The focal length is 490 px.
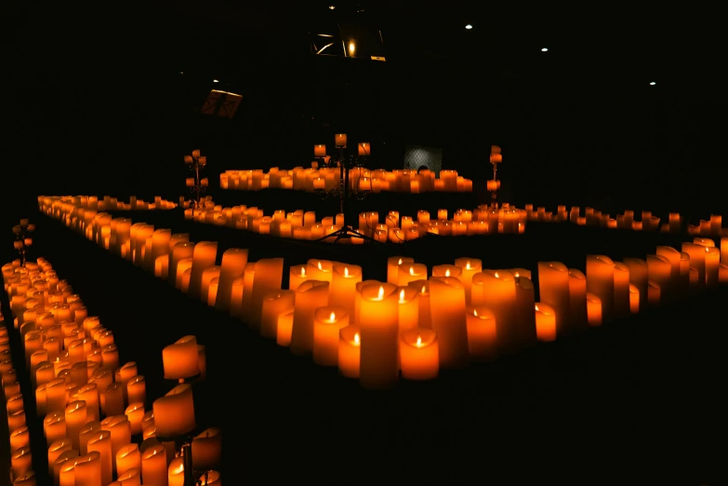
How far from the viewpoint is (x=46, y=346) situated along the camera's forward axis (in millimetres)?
2561

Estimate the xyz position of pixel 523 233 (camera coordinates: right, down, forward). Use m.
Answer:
(1.21, -0.07, 3.72)

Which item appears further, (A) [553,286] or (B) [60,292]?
(B) [60,292]

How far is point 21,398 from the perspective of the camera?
2.38 metres

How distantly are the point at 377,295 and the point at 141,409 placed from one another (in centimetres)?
132

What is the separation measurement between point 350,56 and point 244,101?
4.27 m

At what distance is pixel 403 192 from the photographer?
13.5 ft

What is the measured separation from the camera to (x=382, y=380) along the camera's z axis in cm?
89

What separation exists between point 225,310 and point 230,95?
20.2 feet

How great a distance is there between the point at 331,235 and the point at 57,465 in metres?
1.76

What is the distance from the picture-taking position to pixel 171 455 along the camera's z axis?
5.02ft

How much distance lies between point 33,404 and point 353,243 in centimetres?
186

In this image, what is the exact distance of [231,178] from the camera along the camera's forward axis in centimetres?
530

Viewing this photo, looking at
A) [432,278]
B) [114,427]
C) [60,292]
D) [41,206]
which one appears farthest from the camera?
[41,206]

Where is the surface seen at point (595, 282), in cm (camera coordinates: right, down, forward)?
(64, 11, 136)

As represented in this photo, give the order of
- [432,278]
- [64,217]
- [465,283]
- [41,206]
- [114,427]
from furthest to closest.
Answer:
[41,206], [64,217], [114,427], [465,283], [432,278]

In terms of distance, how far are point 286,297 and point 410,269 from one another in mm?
320

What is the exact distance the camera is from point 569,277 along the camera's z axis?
1262 millimetres

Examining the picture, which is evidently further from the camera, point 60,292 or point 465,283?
point 60,292

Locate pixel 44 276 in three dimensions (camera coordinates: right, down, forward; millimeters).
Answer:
(-2637, 272, 4043)

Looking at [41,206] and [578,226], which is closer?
[578,226]

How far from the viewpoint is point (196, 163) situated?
17.5ft

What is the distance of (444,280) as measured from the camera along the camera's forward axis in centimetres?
102
